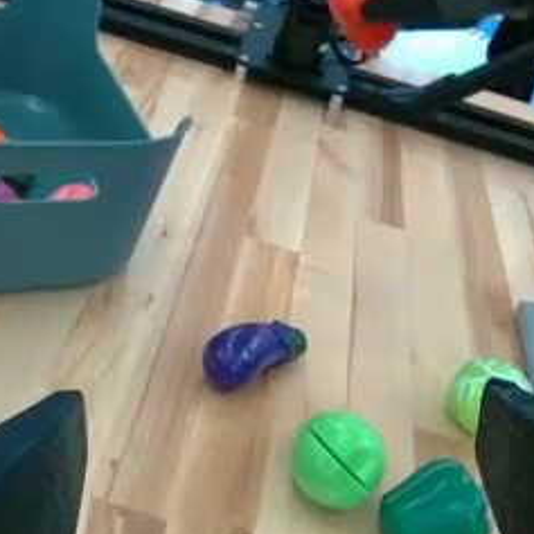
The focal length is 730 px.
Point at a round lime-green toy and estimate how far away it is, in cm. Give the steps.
Pixel: (341, 454)
Opposite edges: (306, 496), (368, 424)
Span in pixels = √((368 − 306)² + (496 − 424)²) = 95 px
Actual span ≈ 4.9 cm
Depth = focal length × actual span ÷ span in pixels = 730 × 4.9 ÷ 95 = 37.7 cm
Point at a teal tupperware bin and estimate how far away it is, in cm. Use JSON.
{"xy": [5, 61], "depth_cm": 60.5}
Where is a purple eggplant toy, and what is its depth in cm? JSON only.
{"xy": [251, 348], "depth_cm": 43.1}
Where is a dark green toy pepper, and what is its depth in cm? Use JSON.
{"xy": [435, 528], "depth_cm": 36.3}
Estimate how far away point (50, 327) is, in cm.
44.6
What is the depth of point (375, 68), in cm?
85.8
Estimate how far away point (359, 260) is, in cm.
58.0
